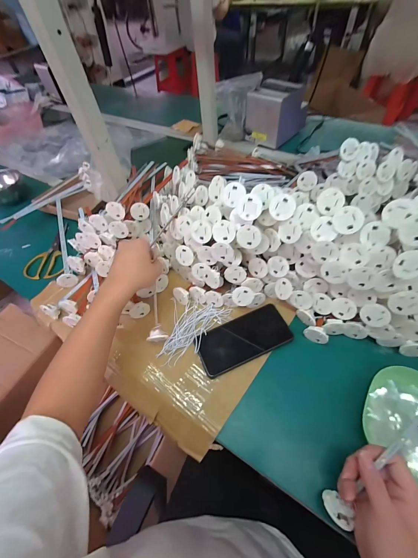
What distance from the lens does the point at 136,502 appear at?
451mm

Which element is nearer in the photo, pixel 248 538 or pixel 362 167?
pixel 248 538

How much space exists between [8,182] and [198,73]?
66.9 cm

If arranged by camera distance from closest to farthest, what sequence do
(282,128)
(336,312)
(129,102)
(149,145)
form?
1. (336,312)
2. (282,128)
3. (149,145)
4. (129,102)

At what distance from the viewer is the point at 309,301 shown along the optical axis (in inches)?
16.66

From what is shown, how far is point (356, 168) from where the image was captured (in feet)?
1.632

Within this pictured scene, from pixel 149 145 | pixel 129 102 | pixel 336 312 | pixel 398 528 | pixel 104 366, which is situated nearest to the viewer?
pixel 398 528

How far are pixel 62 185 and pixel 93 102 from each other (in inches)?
13.00

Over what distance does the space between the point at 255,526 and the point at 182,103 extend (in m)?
2.096

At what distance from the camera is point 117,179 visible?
0.589 m

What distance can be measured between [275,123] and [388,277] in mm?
640

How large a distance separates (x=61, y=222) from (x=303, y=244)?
0.587 metres

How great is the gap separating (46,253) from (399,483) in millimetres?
754

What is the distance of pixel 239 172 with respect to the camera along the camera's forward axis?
763 mm

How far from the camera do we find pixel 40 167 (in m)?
0.824

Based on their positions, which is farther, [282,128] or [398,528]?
[282,128]

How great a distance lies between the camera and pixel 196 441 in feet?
1.224

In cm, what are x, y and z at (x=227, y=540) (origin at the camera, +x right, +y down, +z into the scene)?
(2.6, 37.0, 34.8)

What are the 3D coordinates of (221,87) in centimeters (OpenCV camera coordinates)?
(4.0, -59.9, 77.1)

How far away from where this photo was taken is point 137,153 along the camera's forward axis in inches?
36.21

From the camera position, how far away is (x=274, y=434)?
0.364 m

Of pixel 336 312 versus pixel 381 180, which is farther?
pixel 381 180

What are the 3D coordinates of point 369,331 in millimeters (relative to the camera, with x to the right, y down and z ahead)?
(262, 86, 401)
